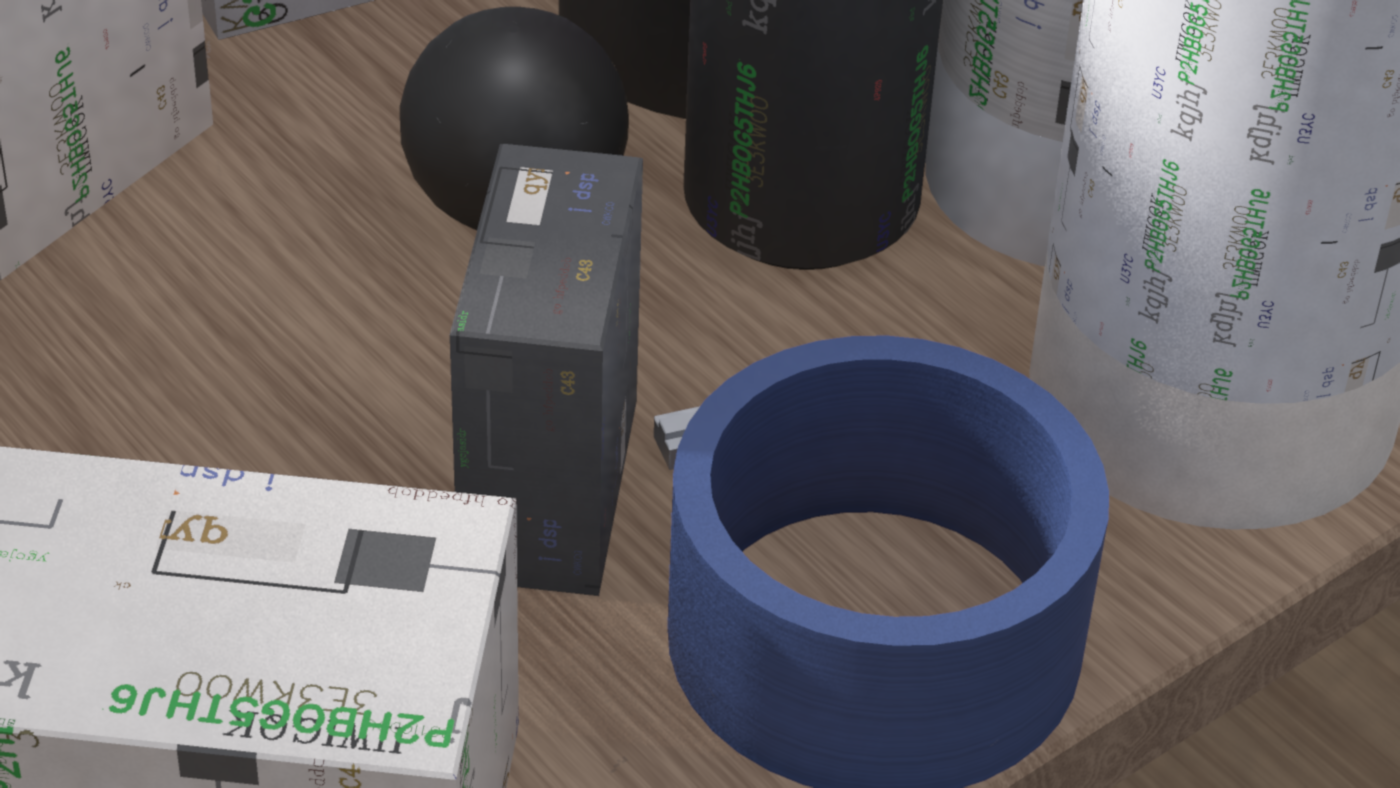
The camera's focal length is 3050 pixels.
From the lens, the box at (x=551, y=355) is about 62.8 centimetres away.
Comparing the point at (x=822, y=649) and the ball at (x=505, y=101), the smaller distance from the camera belongs to the point at (x=822, y=649).
Relative to the camera, the point at (x=1020, y=529) sits at a depth of 67.7 centimetres.
The distance from the camera to the point at (x=647, y=342) comes out to 73.8 centimetres.
A string stretched from the point at (x=1036, y=282) to the box at (x=551, y=355) would measure 17.5 centimetres.
Seen from the camera, the point at (x=1036, y=282) lies at a depth of 75.9 centimetres.
The actual distance between the ball at (x=505, y=101) and the point at (x=1020, y=529) is close to 16.1 centimetres.
The range from the camera to the point at (x=460, y=106) is 72.7 centimetres.
